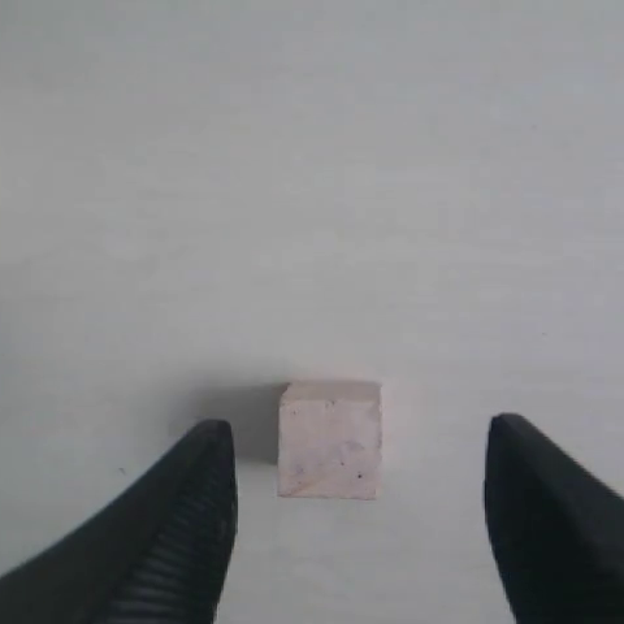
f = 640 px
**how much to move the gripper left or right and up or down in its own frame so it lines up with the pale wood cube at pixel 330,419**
0.9 cm left; 5.9 cm down

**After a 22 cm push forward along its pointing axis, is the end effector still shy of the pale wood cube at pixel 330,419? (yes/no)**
no

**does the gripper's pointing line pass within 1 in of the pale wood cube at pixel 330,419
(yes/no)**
no

